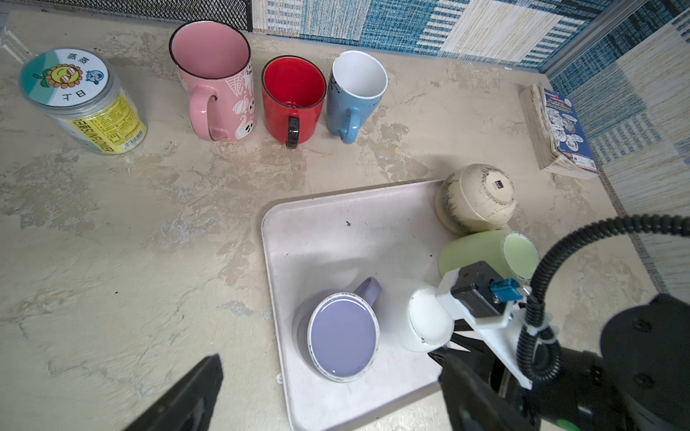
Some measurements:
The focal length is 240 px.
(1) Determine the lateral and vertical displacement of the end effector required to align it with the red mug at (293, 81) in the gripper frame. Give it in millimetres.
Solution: left 53 mm, up 84 mm
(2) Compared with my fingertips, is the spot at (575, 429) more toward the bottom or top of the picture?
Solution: bottom
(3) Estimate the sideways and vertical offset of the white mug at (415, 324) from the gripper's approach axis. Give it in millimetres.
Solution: right 85 mm, down 114 mm
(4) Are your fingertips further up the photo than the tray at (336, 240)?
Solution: no
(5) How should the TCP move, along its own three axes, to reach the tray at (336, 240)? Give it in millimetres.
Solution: right 11 mm, down 110 mm, forward 236 mm
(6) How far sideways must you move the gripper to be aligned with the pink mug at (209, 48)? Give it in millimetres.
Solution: left 151 mm
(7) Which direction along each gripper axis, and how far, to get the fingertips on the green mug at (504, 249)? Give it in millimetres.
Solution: right 211 mm, down 83 mm, forward 174 mm
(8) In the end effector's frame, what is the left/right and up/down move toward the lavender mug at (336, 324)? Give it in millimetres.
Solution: right 7 mm, down 112 mm
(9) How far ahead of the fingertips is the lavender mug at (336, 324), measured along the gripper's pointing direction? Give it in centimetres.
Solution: 10.1 cm
